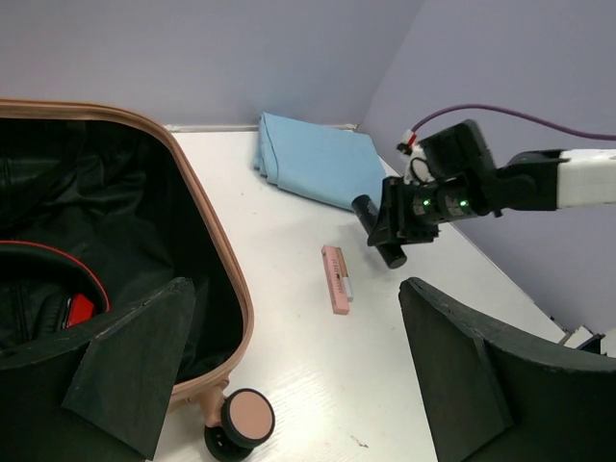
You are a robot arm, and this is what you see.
> Which way would a fan aimed from the headphones at the black tube push the air, right or left as seen by the camera?
right
> Comparing closeness to the camera, which of these claims is accurate: the wheel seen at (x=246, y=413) is nearer or the black tube is nearer?
the wheel is nearer
> If this photo were printed on thin paper and viewed through the back against a light, would the black tube appear to the right or left of the wheel?
left
> If a finger tracing straight across the picture must touch the headphones before the wheel, does it start from the right or left?
left
> With two side-by-side cameras at this spot, which would have the bigger pixel offset between views: the black tube or the wheel?
the wheel
